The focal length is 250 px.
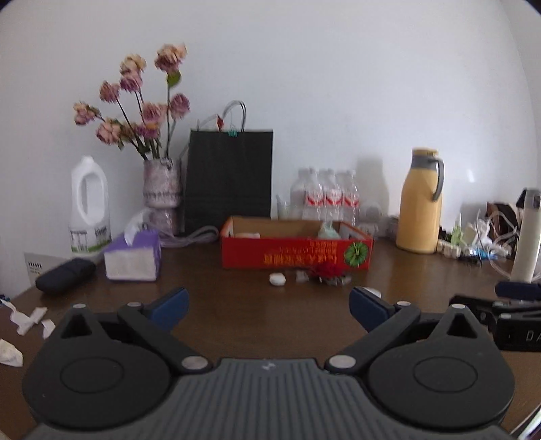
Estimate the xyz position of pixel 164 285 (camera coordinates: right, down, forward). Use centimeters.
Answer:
(-18.4, 10.4, 41.3)

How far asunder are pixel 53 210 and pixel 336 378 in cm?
120.0

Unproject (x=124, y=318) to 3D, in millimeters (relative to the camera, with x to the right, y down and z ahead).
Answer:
(-53, 34, 78)

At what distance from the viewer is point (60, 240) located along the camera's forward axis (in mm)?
815

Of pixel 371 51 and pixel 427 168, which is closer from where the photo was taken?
pixel 427 168

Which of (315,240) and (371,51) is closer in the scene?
(315,240)

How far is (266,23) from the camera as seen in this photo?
2.282 feet

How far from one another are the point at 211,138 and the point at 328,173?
0.39 meters

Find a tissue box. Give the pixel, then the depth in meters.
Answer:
(134, 256), 0.401 meters

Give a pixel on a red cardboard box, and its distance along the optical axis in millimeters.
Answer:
(298, 253), 505 millimeters

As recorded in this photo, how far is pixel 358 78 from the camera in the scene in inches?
29.63

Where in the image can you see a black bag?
(230, 176)

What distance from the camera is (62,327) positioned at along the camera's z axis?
6.3 cm

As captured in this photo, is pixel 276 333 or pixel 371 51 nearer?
pixel 276 333

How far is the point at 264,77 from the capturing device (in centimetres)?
74.4

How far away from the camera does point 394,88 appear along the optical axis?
0.76m

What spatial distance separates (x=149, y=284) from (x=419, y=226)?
0.70m

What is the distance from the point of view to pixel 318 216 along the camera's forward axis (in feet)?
2.61

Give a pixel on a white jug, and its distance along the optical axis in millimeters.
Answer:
(90,206), 469 millimeters

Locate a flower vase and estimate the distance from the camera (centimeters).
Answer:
(161, 190), 69.1 centimeters

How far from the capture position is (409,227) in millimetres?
671

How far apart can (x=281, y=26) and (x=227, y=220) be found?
71.9 centimetres

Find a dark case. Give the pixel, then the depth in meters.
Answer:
(64, 274), 0.337 meters
